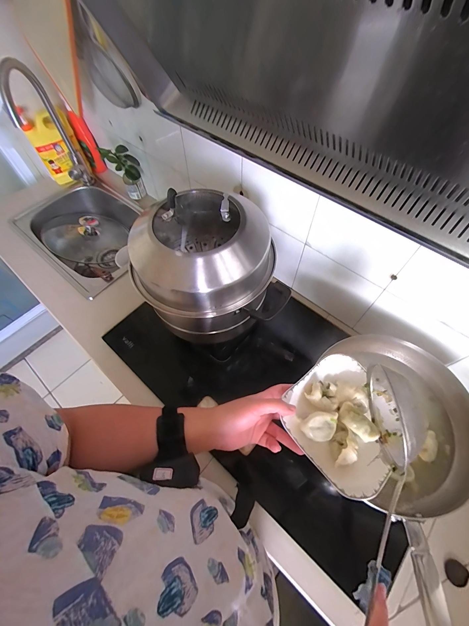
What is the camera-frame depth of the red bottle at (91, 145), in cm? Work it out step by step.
Edge pixels: (70, 110), (102, 173)
Real size across the view ≈ 25.5 cm
Size in the image = sqrt((102 - 70)^2 + (173 - 110)^2) = 71 px
Focal length ≈ 270 px
Depth = focal length * real size / size in the image = 270 * 25.5 / 71 = 97.0 cm
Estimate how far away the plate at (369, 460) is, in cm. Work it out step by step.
Edge pixels: (296, 382), (382, 488)
Real size across the view ≈ 20.1 cm
Size in the image = sqrt((382 - 296)^2 + (488 - 382)^2) = 136 px
Depth = focal length * real size / size in the image = 270 * 20.1 / 136 = 39.9 cm
